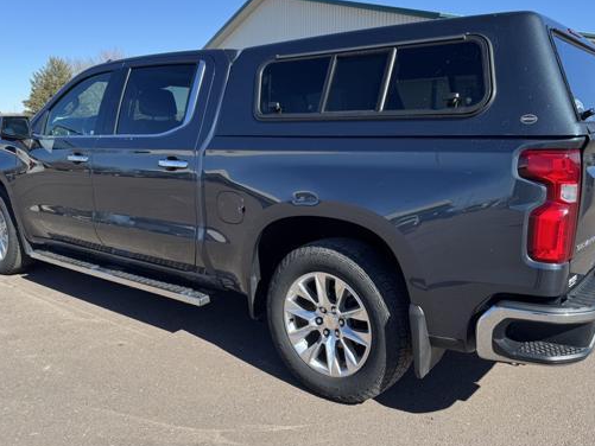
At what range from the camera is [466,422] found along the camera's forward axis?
2.92 metres

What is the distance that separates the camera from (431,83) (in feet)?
8.88

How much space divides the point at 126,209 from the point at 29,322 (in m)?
1.28

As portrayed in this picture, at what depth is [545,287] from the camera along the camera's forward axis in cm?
237

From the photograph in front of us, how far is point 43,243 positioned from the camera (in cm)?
509

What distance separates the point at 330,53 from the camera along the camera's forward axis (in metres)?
3.10

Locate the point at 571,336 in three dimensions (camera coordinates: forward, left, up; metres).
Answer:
(2.50, -1.26, -0.52)

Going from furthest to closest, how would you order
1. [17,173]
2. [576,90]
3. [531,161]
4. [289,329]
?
[17,173], [289,329], [576,90], [531,161]

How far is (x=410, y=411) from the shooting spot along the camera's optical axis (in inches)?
120

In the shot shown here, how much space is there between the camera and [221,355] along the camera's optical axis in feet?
12.4

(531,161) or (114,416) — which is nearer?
(531,161)

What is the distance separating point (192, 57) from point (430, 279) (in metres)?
2.32

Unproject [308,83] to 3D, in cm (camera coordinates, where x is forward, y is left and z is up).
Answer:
(322, -6, 83)

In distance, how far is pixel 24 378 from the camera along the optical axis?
3.45 m

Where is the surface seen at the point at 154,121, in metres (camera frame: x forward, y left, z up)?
(3.95, 1.04, 0.74)

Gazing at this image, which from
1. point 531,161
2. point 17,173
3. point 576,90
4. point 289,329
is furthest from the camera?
point 17,173

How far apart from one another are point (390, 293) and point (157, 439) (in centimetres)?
141

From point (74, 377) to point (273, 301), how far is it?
4.52 feet

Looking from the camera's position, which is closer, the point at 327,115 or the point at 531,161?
the point at 531,161

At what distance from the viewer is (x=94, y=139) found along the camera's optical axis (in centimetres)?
428

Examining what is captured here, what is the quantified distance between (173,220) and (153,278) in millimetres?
639

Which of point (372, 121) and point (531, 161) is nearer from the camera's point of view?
point (531, 161)

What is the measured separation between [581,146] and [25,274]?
531 centimetres
